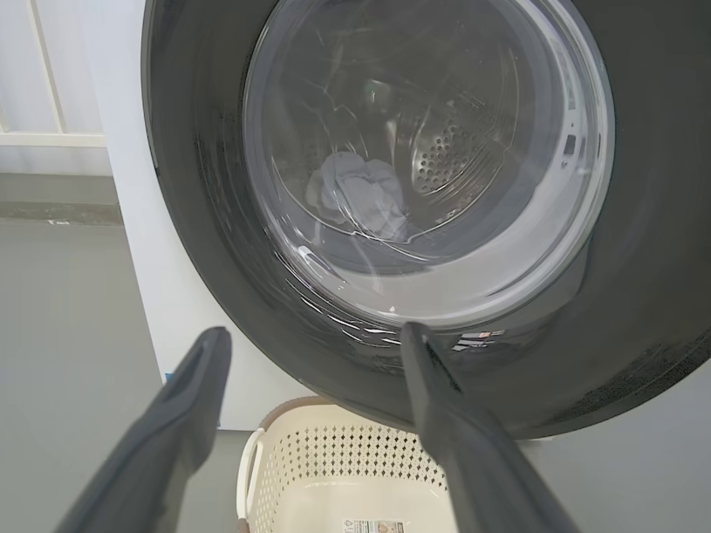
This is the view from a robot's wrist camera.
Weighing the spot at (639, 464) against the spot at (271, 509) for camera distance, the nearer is the spot at (271, 509).
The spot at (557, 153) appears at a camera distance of 43.9 centimetres.
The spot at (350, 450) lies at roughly 57.0 centimetres from the camera.
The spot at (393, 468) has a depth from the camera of 58.0 centimetres.
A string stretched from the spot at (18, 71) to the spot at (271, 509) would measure 113.9 centimetres.
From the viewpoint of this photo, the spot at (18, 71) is 94.8 centimetres away.
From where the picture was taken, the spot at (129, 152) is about 40.1 centimetres away.
